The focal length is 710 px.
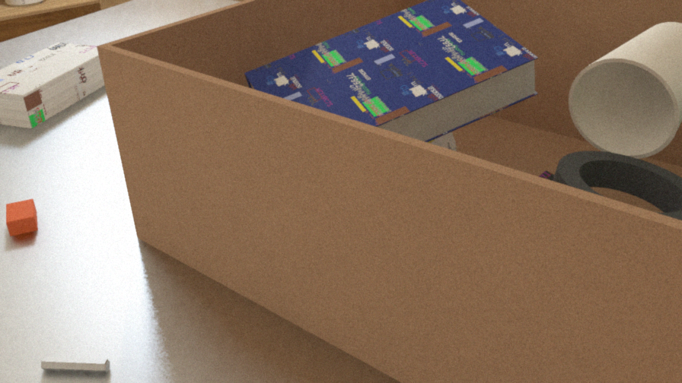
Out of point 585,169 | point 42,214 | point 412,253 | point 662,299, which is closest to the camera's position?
point 662,299

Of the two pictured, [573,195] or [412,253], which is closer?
[573,195]

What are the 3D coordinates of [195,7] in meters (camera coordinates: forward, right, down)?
(1.254, -0.256, -0.324)

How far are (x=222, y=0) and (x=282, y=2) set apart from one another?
2.219ft

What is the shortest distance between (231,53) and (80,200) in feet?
0.668

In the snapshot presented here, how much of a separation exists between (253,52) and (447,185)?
335 mm

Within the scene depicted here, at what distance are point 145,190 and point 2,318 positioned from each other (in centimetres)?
13.9

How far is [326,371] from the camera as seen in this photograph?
0.465 m

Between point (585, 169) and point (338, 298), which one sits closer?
point (338, 298)

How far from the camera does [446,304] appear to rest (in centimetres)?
39.9

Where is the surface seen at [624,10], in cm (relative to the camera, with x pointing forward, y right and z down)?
(65.9, 26.2, -16.8)

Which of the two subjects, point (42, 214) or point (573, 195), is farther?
point (42, 214)

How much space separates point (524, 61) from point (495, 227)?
9.00 inches

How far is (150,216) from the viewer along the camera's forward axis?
22.91 inches

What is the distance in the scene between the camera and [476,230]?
1.190 feet

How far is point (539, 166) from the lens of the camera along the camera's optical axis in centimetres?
69.5

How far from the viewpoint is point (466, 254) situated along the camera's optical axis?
0.374m

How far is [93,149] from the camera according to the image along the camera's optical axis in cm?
76.8

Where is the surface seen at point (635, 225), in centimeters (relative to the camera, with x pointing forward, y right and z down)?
(30.4, 12.6, 1.4)

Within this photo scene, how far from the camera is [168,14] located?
1.217 meters

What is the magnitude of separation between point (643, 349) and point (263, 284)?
26.9 cm

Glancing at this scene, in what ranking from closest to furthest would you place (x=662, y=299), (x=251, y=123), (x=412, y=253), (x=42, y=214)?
(x=662, y=299)
(x=412, y=253)
(x=251, y=123)
(x=42, y=214)

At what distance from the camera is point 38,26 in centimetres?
182.3
